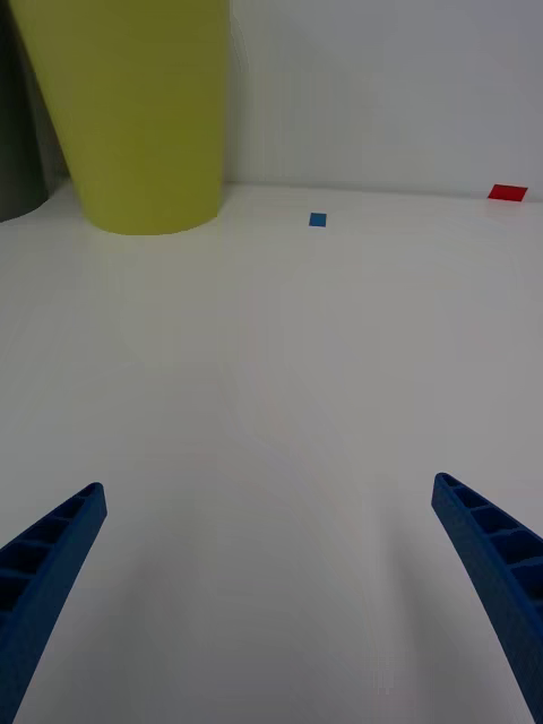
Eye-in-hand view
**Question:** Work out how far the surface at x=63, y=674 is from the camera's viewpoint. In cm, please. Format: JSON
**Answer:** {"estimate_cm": 16.8}

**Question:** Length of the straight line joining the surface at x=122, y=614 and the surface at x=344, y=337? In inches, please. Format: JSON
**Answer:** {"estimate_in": 9.1}

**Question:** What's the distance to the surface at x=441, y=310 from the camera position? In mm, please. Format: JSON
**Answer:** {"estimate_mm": 372}

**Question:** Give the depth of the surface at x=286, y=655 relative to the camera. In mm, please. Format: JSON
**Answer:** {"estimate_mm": 176}

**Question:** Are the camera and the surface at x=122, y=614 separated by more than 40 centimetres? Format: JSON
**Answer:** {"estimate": false}

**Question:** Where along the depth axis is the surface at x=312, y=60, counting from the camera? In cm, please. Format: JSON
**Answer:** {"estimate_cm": 49.7}

